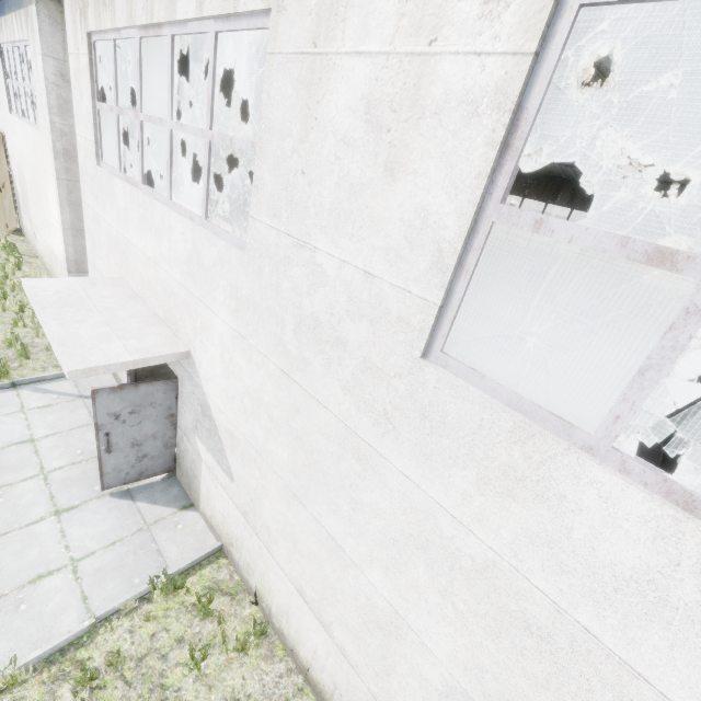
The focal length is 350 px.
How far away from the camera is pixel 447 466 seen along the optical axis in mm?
2537

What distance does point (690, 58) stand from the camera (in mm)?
5082

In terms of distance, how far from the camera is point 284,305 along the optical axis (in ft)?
11.6

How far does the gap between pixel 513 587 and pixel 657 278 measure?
26.1 meters

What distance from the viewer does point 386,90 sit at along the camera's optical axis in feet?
7.73

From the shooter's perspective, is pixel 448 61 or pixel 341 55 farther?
pixel 341 55

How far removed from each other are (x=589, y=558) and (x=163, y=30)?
266 inches

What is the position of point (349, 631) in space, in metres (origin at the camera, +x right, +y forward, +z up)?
(-0.01, 3.74, -2.99)

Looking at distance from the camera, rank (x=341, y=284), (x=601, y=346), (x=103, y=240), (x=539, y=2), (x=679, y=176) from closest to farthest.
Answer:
1. (x=539, y=2)
2. (x=341, y=284)
3. (x=103, y=240)
4. (x=679, y=176)
5. (x=601, y=346)

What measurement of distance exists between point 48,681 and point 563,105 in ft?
47.2

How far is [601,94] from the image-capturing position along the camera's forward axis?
7750 millimetres

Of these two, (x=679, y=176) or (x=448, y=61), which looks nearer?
(x=448, y=61)

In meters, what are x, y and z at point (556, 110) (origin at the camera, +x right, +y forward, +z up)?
(5.33, 9.05, 6.21)

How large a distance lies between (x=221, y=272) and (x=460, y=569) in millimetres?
3901

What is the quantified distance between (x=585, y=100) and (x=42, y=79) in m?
13.3

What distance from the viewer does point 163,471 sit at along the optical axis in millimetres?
6695

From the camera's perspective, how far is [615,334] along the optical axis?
1488cm

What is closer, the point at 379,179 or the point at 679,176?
the point at 379,179

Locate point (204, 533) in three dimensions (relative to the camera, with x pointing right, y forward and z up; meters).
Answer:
(-2.51, 6.01, -3.15)

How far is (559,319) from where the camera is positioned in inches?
638

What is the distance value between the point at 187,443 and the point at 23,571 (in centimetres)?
260

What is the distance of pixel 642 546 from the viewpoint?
1809 millimetres

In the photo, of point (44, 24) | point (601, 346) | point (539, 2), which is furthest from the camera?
point (601, 346)
